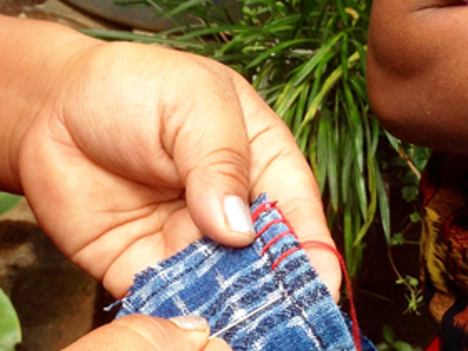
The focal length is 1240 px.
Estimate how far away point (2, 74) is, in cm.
37.9
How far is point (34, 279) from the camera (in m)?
0.718
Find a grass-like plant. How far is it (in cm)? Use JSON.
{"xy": [301, 52], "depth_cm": 66.2}
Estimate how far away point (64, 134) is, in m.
0.369
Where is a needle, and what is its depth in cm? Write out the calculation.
Location: (243, 320)
Edges: (209, 340), (276, 300)
Size in the image = sqrt((276 - 209)**2 + (340 - 300)**2) = 78 px
Actual size ~ 2.1 cm
Depth = focal length * actual size / size in the image = 1240 * 2.1 / 78 = 33.4 cm
